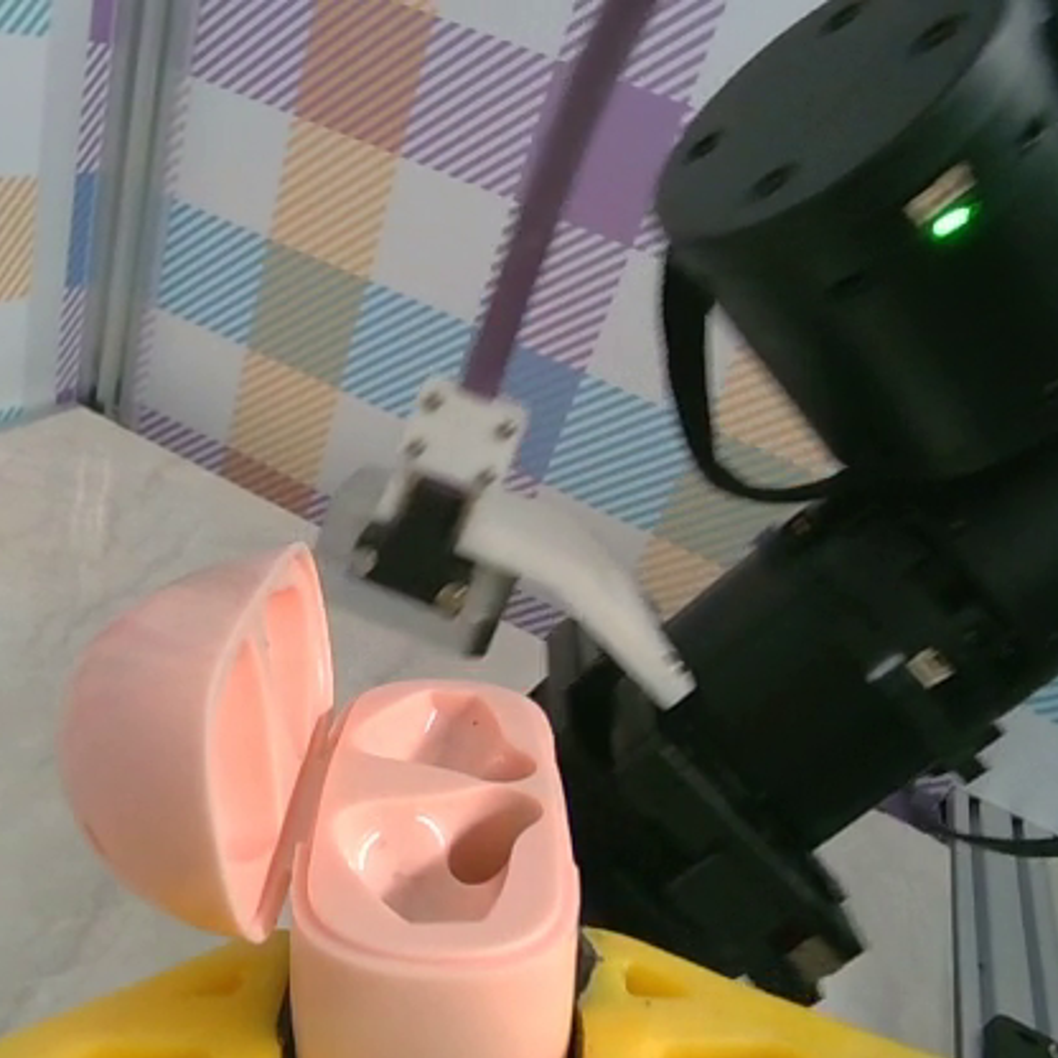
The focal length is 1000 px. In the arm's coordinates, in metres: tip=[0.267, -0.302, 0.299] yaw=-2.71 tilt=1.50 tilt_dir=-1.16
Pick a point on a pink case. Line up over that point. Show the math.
Pink case: at (436, 1005)
Going straight down, the gripper lands at: (434, 991)
Gap right in the picture ~ -0.006 m
Gap up in the picture ~ -0.021 m
Picture right, in the arm's axes = (cos(yaw), sin(yaw)) = (cos(-2.71), sin(-2.71)) = (-0.908, -0.418)
Picture up, in the arm's axes = (-sin(yaw), cos(yaw)) = (0.418, -0.908)
Move = gap right * picture right + gap up * picture up = -0.006 * (-0.908, -0.418) + (-0.021) * (0.418, -0.908) = (-0.003, 0.022) m
Target = tip + move = (0.267, -0.302) + (-0.003, 0.022) = (0.264, -0.280) m
Length of the move = sqrt((-0.003)**2 + 0.022**2) = 0.022 m
Lined up already (within 0.02 m)? 0.022 >= 0.02, so no
